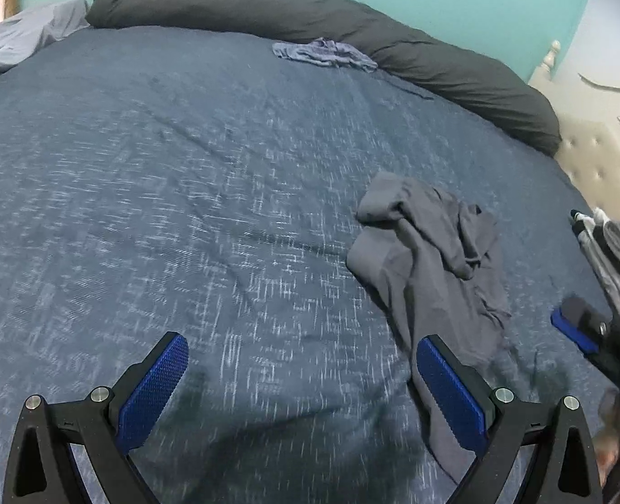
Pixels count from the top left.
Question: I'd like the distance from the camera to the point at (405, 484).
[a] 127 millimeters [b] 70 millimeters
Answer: a

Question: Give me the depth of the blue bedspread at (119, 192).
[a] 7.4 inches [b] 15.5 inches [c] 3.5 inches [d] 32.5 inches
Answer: a

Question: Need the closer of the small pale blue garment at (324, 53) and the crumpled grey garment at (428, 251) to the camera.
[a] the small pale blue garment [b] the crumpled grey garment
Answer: b

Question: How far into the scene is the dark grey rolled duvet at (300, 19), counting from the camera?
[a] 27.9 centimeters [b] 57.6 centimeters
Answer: b

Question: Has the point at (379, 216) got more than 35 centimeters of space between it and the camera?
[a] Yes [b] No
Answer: b

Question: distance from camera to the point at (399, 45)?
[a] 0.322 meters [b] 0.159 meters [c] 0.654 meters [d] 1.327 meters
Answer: c

